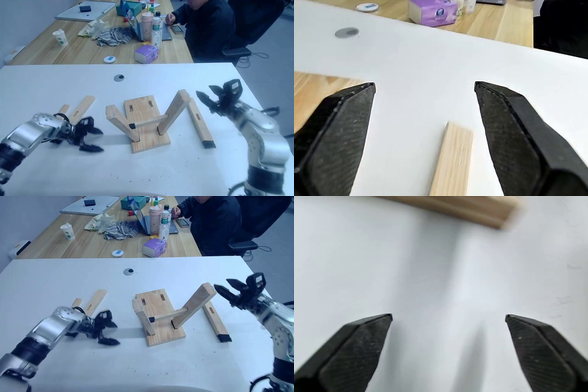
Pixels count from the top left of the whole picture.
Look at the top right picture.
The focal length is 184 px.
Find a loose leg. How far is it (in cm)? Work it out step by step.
Position in the image: (450, 173)
Endpoints: (435, 171), (469, 175)
Size in pixels = √((469 − 435)² + (175 − 171)²) = 34 px
True size ≈ 3.8 cm
Distance = focal length × true size / size in pixels = 184 × 3.8 / 34 = 20.6 cm
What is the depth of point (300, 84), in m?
0.29
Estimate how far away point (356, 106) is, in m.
0.08
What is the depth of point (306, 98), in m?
0.27
